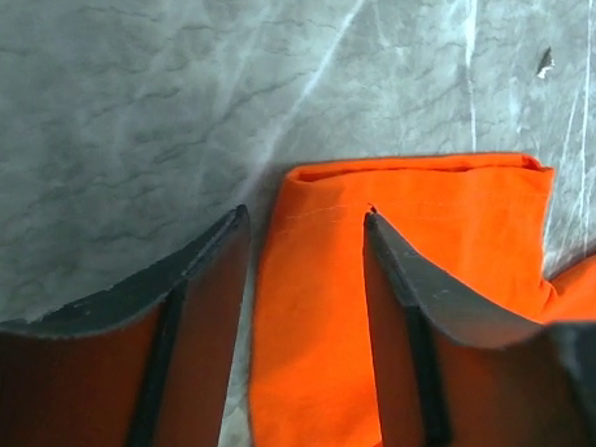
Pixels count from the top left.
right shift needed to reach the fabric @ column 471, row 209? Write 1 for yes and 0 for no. 1
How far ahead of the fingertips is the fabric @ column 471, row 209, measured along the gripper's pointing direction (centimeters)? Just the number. 4.3
